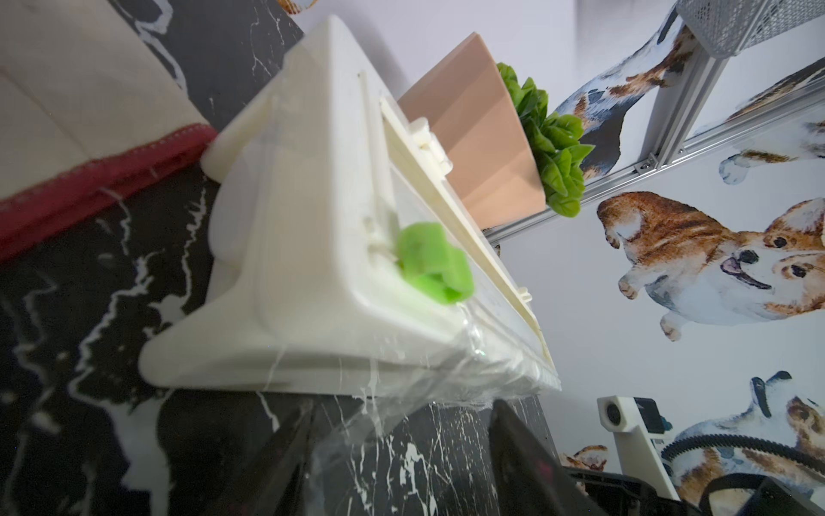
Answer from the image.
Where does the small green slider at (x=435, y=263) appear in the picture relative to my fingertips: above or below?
Above.
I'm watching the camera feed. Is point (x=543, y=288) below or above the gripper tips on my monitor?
Above.
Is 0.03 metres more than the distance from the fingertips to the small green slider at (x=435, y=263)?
No.
